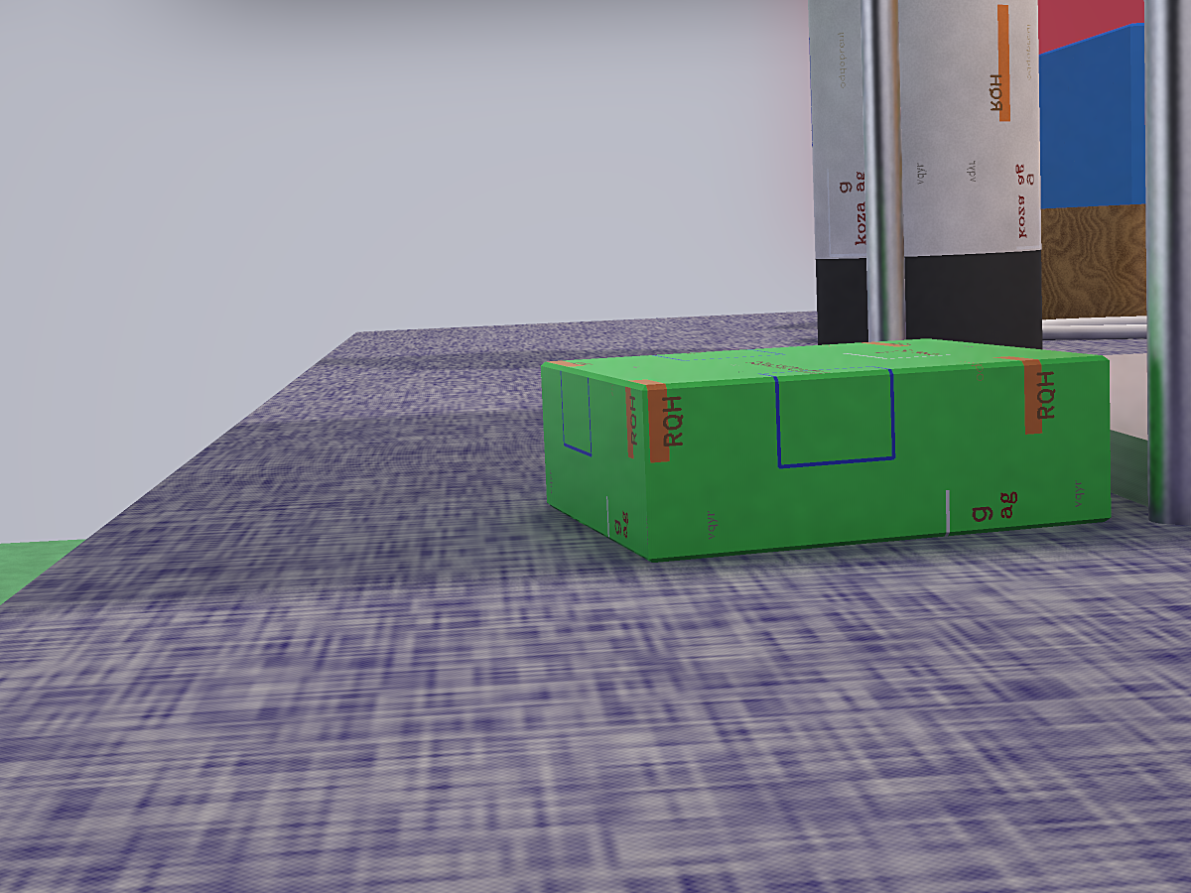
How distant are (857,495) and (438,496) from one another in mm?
110

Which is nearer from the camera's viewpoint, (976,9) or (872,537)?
(872,537)

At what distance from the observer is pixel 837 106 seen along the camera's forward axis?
68.8 centimetres

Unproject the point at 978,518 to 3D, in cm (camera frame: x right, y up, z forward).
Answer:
(6.4, -1.2, 30.0)

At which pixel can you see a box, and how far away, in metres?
(826, 445), 0.292 metres

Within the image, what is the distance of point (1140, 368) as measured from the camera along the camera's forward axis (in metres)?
0.47

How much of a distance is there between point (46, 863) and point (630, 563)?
143 millimetres

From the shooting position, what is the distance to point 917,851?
5.88 inches

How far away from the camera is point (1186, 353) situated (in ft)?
0.98

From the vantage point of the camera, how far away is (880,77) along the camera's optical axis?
0.50m

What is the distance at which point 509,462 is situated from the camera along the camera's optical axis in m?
0.43

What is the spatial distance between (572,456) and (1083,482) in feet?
0.30

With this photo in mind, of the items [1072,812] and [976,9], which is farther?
[976,9]

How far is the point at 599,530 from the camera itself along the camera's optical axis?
31.4 centimetres

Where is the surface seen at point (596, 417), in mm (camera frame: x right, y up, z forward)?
(0, 5, 311)

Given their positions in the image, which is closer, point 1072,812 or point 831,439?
point 1072,812

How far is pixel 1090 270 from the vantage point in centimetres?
84.9

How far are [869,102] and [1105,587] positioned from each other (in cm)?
27.8
